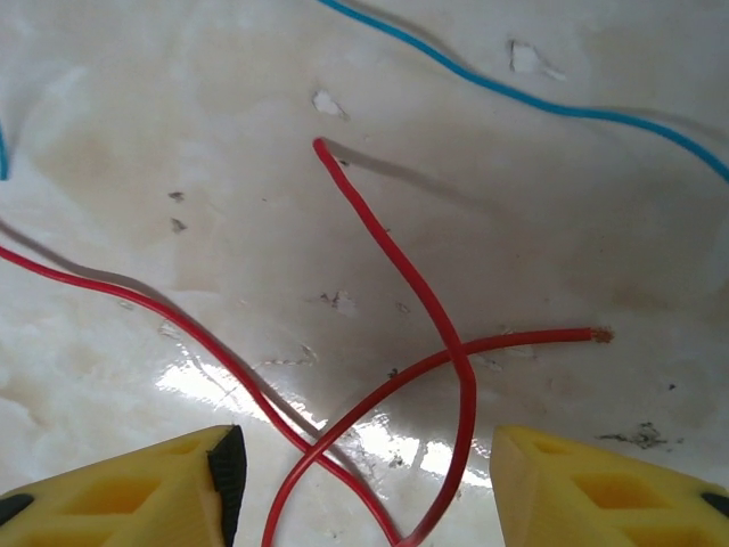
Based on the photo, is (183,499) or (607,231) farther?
(607,231)

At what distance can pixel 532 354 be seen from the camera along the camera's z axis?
0.117 m

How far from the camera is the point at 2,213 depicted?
0.141 m

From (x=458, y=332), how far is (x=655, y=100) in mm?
74

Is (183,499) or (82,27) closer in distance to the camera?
(183,499)

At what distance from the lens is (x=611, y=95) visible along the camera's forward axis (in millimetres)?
108

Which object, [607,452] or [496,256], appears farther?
[496,256]

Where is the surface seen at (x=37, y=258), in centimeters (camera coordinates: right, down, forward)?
(-10.4, -0.6, 14.1)

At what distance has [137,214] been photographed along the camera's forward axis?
0.133m

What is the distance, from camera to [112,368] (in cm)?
14.0

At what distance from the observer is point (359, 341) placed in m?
0.125

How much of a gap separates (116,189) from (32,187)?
3.0cm

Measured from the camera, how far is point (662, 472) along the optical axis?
70 mm

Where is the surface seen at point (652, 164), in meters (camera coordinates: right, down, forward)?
(0.070, -0.028, 0.108)

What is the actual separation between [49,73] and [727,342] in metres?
0.201

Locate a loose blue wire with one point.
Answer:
[547,106]

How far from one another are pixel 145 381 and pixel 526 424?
0.113 m

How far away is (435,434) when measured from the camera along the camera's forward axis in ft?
0.407
